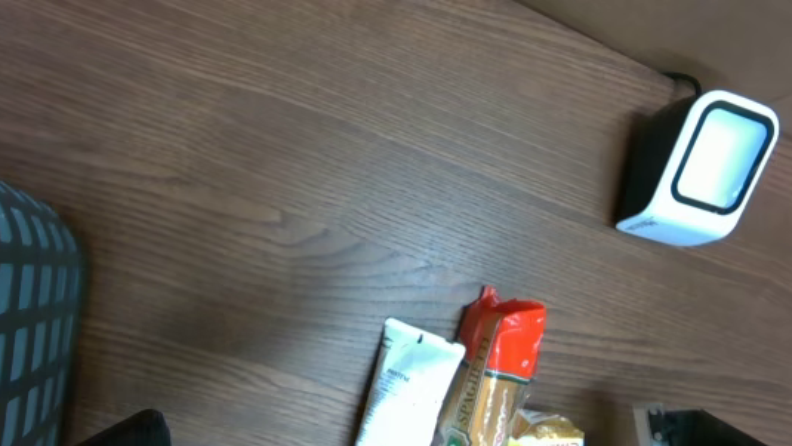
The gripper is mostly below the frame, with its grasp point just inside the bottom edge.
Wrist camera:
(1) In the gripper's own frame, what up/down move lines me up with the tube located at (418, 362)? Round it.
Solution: down 6 inches
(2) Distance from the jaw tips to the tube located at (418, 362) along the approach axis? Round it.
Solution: 9 inches
